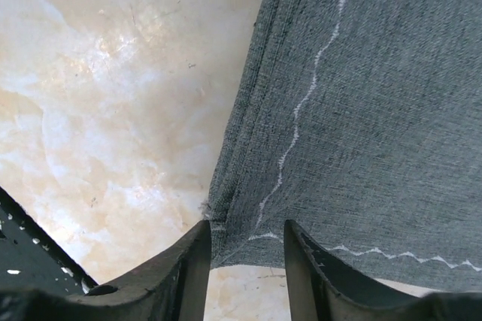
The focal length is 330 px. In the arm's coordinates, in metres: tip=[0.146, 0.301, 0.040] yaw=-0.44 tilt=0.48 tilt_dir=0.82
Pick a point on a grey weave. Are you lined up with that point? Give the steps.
Grey weave: at (398, 144)
Where the gripper would land: (241, 203)
Gap right in the image ≈ 0.084 m
Gap up in the image ≈ 0.028 m
Image right, in the arm's axes = (cos(yaw), sin(yaw)) = (cos(-0.44), sin(-0.44)) = (0.905, -0.426)
Image up, in the arm's axes = (-sin(yaw), cos(yaw)) = (0.426, 0.905)
Move = gap right × image right + gap up × image up = 0.084 × (0.905, -0.426) + 0.028 × (0.426, 0.905) = (0.088, -0.010) m
New position = tip + move = (0.146, 0.301) + (0.088, -0.010) = (0.234, 0.291) m
Length of the move = √(0.088² + (-0.010)²) = 0.089 m
Lined up (within 0.02 m)? 0.089 ≥ 0.02, so no
